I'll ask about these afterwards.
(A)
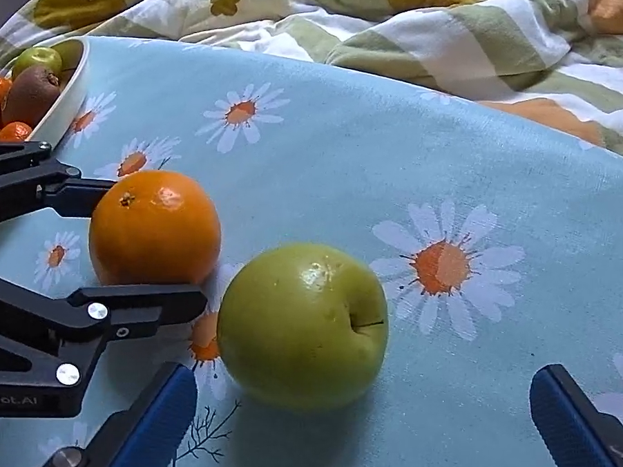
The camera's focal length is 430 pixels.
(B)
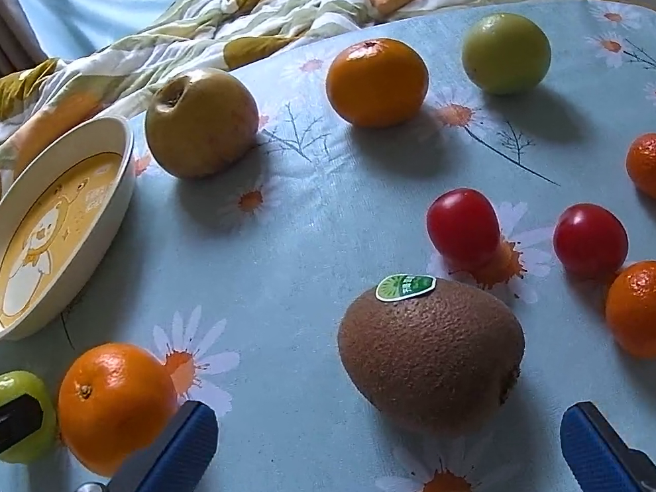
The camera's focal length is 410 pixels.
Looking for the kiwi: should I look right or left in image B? Right.
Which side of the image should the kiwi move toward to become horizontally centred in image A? Right.
